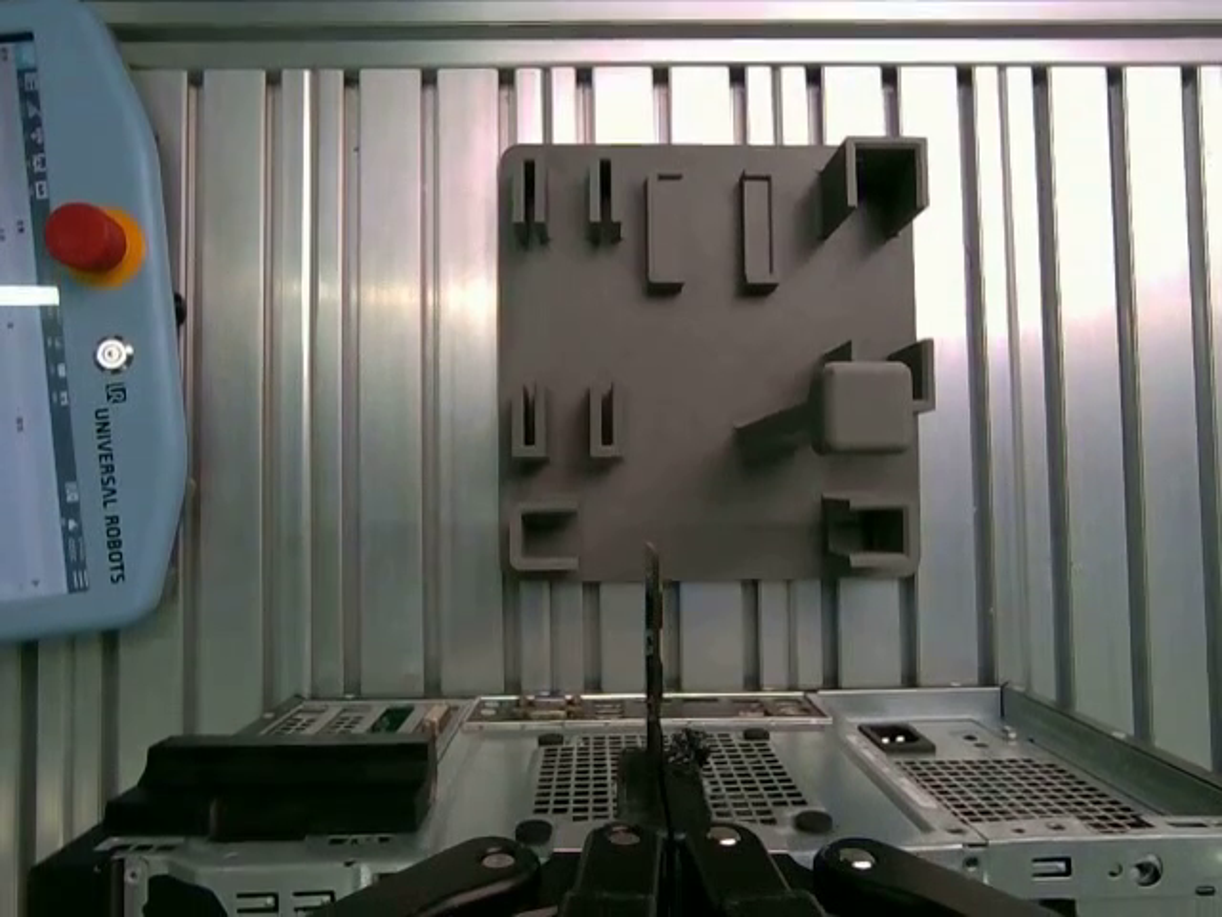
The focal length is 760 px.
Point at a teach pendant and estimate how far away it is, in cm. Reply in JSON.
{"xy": [77, 383], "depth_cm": 34.0}
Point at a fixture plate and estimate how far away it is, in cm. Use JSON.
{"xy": [707, 344], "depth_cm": 37.4}
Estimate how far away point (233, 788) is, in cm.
22.6
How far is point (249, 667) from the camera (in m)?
0.369
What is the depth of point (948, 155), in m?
0.388
